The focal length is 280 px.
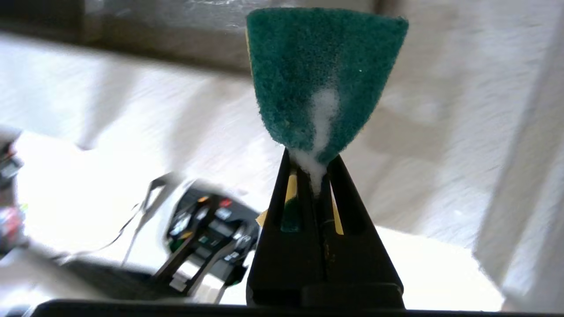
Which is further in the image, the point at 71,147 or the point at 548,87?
the point at 71,147

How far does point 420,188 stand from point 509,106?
0.295ft

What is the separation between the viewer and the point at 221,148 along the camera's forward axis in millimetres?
259

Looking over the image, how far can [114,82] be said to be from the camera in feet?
0.863

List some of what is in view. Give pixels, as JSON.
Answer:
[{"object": "sponge", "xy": [324, 74]}]

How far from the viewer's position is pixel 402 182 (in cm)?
24.2

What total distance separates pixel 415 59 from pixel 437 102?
0.125 feet

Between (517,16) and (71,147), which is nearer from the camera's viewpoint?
(517,16)

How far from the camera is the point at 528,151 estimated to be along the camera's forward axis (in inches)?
8.02

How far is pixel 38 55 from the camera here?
274 millimetres

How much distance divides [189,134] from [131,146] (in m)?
0.064

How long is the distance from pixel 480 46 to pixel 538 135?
76mm

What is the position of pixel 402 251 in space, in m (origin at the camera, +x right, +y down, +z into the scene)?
(0.108, 0.085, 0.257)

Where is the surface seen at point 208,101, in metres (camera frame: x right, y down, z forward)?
(-0.066, -0.049, 0.250)

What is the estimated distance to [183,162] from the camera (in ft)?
0.882

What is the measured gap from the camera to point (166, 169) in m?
0.274

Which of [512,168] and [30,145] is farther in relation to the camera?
[30,145]

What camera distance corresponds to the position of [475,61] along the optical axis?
0.701 feet
